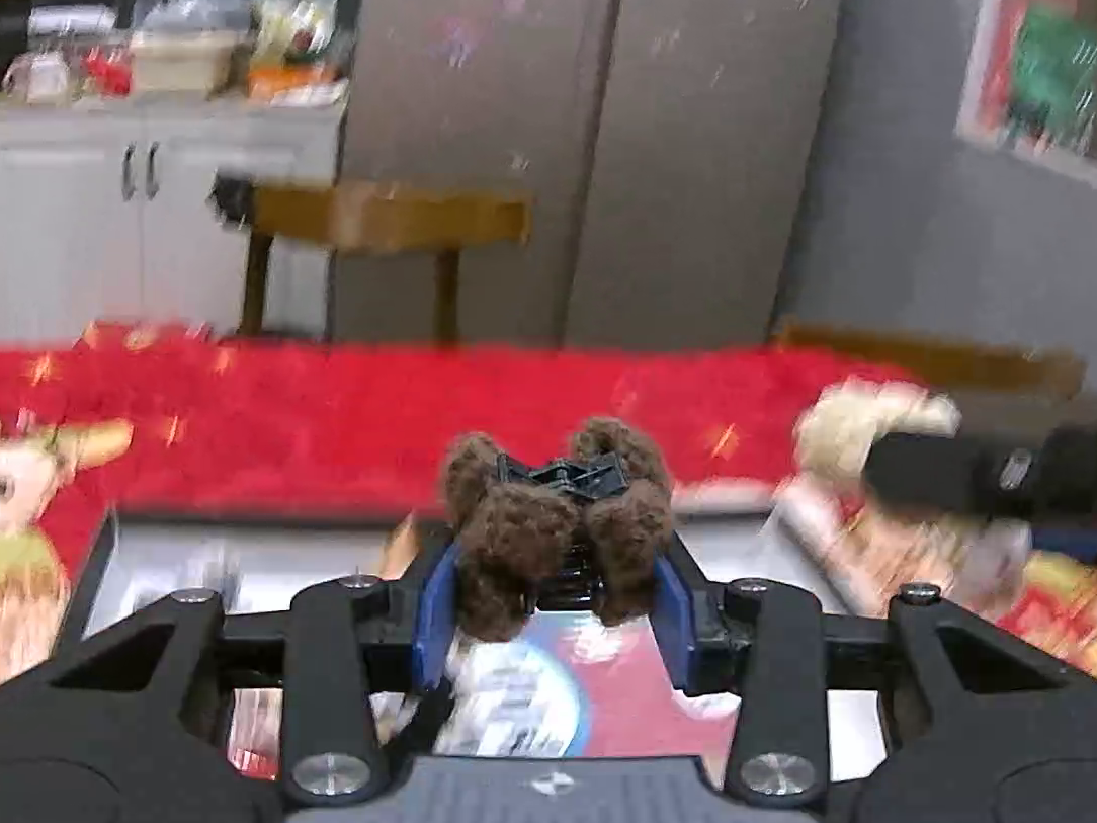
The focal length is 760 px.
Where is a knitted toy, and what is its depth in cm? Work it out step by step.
Location: (571, 532)
Opposite edges: (456, 541), (671, 513)
Size in the image = √((671 - 456)² + (541 - 513)²) = 217 px
Real size ≈ 4.0 cm
Depth = focal length × real size / size in the image = 760 × 4.0 / 217 = 14.0 cm
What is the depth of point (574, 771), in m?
0.061
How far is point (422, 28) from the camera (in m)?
1.194
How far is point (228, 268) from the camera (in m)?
1.640
